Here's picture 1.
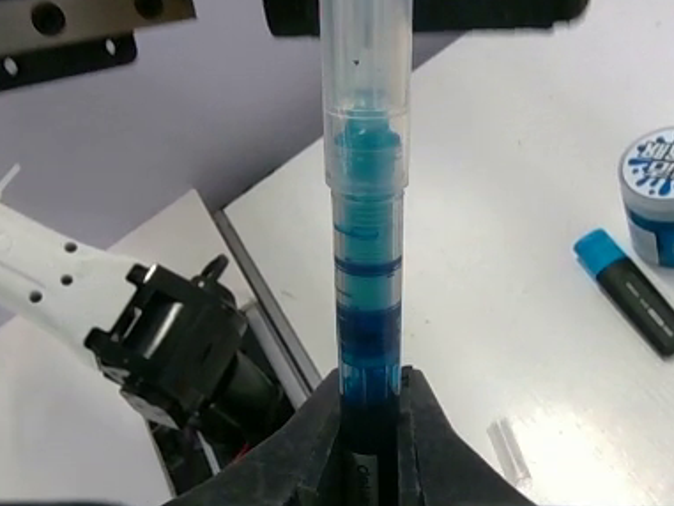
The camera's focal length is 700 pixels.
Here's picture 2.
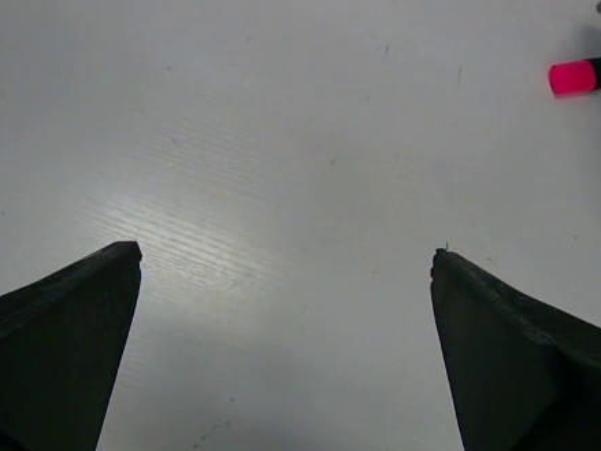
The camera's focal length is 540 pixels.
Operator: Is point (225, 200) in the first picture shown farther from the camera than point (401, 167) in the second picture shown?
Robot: yes
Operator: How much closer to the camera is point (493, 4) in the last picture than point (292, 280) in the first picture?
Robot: 16 centimeters
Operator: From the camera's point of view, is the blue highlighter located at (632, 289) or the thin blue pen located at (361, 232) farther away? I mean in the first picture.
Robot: the blue highlighter
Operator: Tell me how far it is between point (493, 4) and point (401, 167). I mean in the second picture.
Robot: 17 centimeters
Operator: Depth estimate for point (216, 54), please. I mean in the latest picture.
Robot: 40 centimeters
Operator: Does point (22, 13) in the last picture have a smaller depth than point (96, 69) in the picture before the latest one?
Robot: no
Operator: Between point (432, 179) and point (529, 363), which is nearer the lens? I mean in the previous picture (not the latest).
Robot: point (529, 363)
